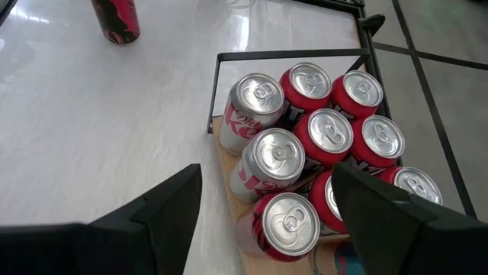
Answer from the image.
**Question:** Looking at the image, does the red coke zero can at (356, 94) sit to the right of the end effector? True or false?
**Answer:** true

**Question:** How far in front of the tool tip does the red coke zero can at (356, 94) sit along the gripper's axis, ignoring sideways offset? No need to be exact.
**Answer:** 8 inches

